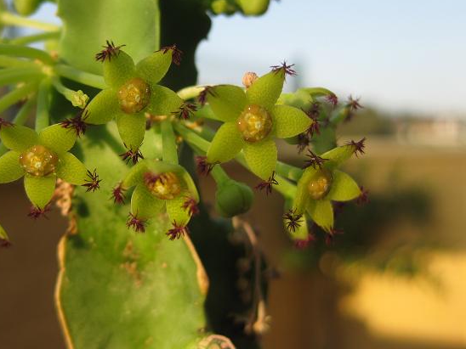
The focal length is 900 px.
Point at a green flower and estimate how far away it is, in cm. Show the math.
Location: (252, 122)
Edge pixels: (218, 163), (285, 70)
Size in pixels = √((285 − 218)² + (163 − 70)²) = 115 px
Real size ≈ 1.4 cm
Distance from the camera = focal length × real size ÷ size in pixels = 900 × 1.4 ÷ 115 = 11.0 cm
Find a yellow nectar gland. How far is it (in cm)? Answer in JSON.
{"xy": [38, 160], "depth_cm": 11.0}
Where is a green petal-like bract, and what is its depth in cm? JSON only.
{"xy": [288, 121], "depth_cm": 11.3}
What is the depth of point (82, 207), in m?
0.13
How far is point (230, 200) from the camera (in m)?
0.12
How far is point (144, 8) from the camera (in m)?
0.13
